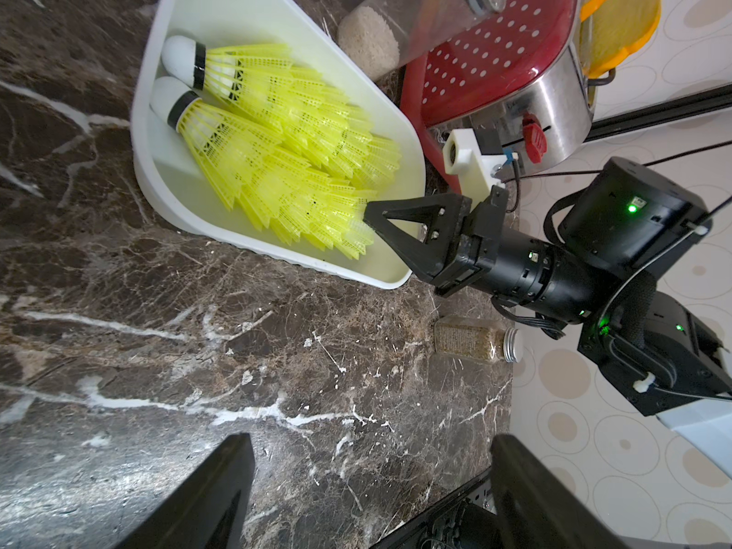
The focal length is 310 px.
the storage box at (163, 185) to the spot at (201, 119) dist (cm) = 7.1
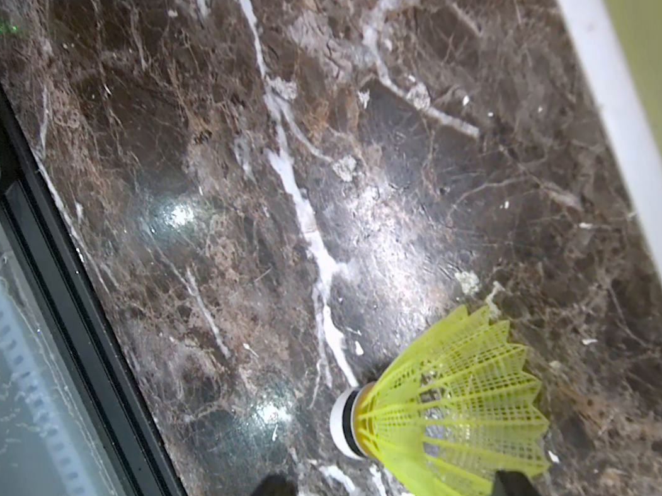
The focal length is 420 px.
the spot at (348, 229) to the spot at (419, 134) dist (cm) = 4.6
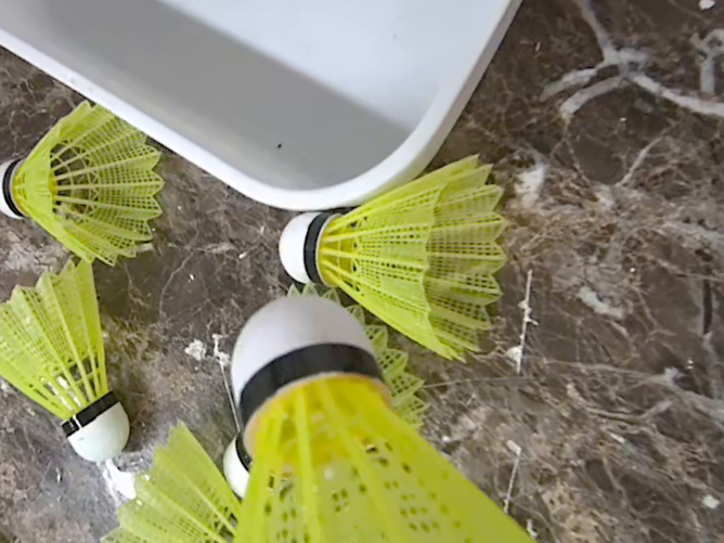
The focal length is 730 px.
the spot at (425, 199) to the spot at (298, 85) dist (cm) = 8.3
